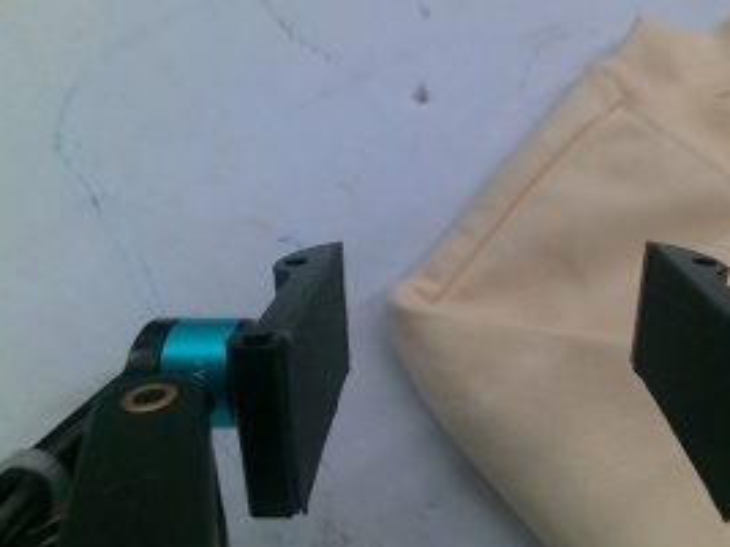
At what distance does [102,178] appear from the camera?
16.6 cm

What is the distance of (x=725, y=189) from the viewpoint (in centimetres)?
14.5

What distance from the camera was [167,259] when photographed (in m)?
0.156

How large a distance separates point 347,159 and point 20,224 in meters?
0.084

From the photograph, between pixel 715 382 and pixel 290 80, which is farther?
pixel 290 80

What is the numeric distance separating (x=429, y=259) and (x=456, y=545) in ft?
0.220

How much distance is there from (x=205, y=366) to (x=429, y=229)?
0.086 metres

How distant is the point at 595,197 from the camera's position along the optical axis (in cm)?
14.6

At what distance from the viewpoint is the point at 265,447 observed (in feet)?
0.254

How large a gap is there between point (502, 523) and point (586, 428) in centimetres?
2.8

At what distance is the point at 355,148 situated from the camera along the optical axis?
0.548ft

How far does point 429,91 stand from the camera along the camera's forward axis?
0.569ft

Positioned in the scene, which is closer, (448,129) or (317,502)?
(317,502)

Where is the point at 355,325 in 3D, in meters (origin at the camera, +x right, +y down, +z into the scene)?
(-0.002, 0.013, 0.147)

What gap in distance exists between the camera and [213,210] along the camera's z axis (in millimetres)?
161

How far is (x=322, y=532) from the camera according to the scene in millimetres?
129

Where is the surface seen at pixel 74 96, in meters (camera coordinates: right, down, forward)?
(-0.080, -0.049, 0.177)

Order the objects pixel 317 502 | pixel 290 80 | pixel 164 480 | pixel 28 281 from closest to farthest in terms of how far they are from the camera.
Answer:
1. pixel 164 480
2. pixel 317 502
3. pixel 28 281
4. pixel 290 80

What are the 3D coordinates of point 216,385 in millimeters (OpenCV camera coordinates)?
(-19, 15, 81)

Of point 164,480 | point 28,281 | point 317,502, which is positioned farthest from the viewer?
point 28,281

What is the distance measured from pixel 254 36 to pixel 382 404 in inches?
4.61

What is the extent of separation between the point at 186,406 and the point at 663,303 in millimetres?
73

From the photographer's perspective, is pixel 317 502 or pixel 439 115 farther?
pixel 439 115
